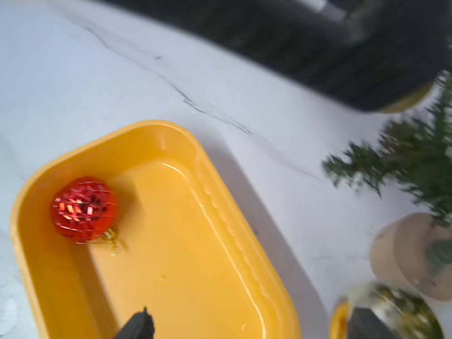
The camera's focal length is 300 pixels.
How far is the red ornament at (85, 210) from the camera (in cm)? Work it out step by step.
Real size ≈ 5.2 cm
Opposite edges: (64, 189), (107, 232)
Size in the image = √((107 - 64)² + (232 - 189)²) = 61 px
Depth = focal length × real size / size in the image = 300 × 5.2 / 61 = 25.6 cm
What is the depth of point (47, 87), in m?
0.37
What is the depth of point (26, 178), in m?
0.32
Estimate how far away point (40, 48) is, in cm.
39.5
